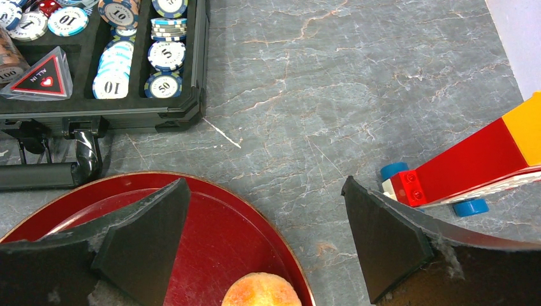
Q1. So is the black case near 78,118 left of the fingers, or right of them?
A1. left

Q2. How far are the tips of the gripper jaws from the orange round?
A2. approx. 112 mm

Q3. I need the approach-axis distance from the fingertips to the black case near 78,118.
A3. approx. 106 mm

